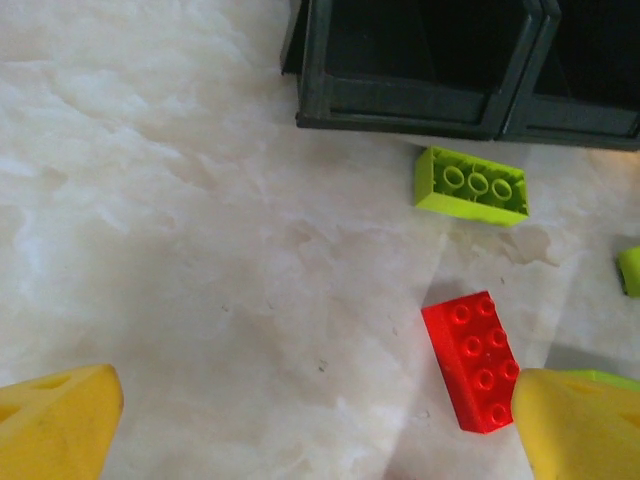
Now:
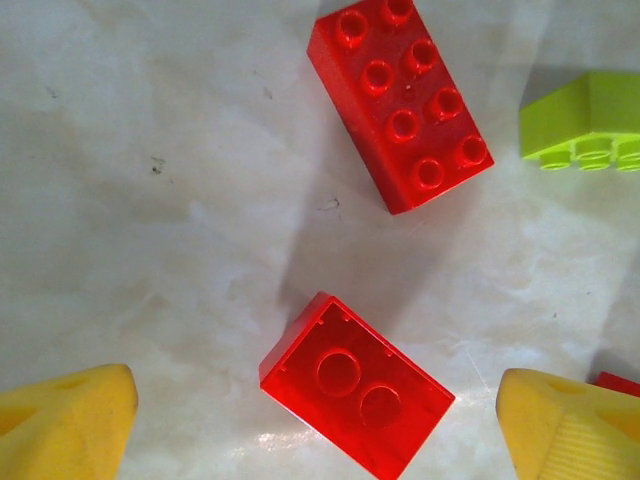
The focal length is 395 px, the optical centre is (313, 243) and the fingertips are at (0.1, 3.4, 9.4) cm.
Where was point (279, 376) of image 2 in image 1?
out of view
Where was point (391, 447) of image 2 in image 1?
out of view
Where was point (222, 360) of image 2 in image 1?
out of view
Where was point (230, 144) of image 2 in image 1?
[369, 360]
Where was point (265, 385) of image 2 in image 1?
out of view
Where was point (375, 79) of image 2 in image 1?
[471, 347]
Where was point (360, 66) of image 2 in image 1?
[462, 337]
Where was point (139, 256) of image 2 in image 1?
[299, 427]
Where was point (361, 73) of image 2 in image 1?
[463, 342]
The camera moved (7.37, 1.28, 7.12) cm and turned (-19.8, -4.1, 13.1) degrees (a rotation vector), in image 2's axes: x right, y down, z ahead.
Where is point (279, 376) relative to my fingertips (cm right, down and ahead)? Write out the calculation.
Match in image 1: out of view, so can't triangulate
Estimated depth ~ 10.7 cm
Right of the camera = (x - centre x) * depth / focal length = (279 - 313) * 10.7 / 395 = -0.9 cm
Down from the camera = (y - centre y) * depth / focal length = (376 - 243) * 10.7 / 395 = 3.6 cm
Offset = (right, down, depth) - fingertips = (-0.9, 3.6, 10.7) - (0.1, 3.4, 9.4) = (-1.0, 0.2, 1.3) cm
Between the fingers? maybe
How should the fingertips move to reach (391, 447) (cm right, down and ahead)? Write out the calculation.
Match in image 1: out of view, so can't triangulate
Estimated depth ~ 11.1 cm
Right of the camera = (x - centre x) * depth / focal length = (391 - 313) * 11.1 / 395 = 2.2 cm
Down from the camera = (y - centre y) * depth / focal length = (447 - 243) * 11.1 / 395 = 5.7 cm
Offset = (right, down, depth) - fingertips = (2.2, 5.7, 11.1) - (0.1, 3.4, 9.4) = (2.1, 2.3, 1.7) cm
Between the fingers? no
